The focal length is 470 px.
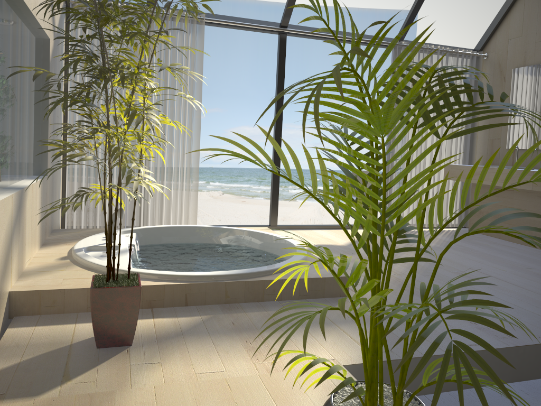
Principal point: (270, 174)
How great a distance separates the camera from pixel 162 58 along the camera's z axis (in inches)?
173

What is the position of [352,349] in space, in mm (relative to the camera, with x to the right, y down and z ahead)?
(364, 771, 2071)

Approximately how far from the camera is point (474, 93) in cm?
551

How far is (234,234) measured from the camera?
4017 mm

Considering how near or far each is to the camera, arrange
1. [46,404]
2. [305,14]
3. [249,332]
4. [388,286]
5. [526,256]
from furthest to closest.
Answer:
[305,14] > [526,256] > [249,332] > [46,404] > [388,286]

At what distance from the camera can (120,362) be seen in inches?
72.4

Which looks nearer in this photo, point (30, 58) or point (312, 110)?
point (30, 58)

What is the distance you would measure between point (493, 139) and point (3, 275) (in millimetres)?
5033

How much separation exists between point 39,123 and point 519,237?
3176mm

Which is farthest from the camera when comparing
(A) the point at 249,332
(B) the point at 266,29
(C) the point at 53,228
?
(B) the point at 266,29

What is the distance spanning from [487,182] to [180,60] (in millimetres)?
3272

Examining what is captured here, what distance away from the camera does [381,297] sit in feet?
3.26

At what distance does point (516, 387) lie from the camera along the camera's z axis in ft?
7.05

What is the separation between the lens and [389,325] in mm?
1220

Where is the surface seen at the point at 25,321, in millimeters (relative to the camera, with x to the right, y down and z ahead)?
(-1152, 690, 2201)

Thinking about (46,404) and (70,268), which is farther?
(70,268)

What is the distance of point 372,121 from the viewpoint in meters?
0.83

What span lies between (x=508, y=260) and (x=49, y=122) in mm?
3856

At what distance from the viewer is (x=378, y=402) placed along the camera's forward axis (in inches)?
47.4

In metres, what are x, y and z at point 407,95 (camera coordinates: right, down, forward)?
(0.29, -0.17, 1.01)

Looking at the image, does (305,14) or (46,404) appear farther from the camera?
(305,14)

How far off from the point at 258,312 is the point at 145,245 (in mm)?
1693

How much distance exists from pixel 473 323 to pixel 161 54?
3418 millimetres
